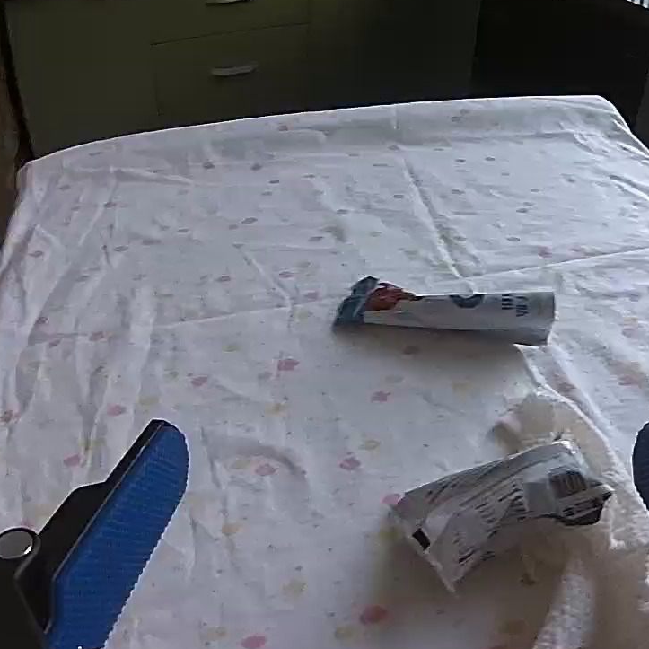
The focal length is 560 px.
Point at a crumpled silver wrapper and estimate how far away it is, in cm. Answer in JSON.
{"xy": [503, 511], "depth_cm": 19.5}
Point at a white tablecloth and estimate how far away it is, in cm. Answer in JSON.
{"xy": [229, 313], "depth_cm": 31.8}
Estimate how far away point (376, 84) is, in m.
1.656
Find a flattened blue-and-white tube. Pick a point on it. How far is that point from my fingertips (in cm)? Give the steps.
Where the fingertips would meet: at (400, 423), depth ≈ 13.1 cm
Flattened blue-and-white tube: at (444, 306), depth ≈ 30.3 cm
Forward = object depth - fingertip depth = 30.3 - 13.1 = 17.2 cm
Right of the fingertips ≈ 2.4 cm
Down from the fingertips ≈ -1.9 cm
Straight-line distance = √(forward² + right² + down²) = √(17.2² + 2.4² + (-1.9)²) = 17.5 cm
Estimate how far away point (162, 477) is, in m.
0.096
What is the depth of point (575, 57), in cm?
113.6
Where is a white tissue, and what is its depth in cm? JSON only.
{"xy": [588, 600], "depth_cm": 18.3}
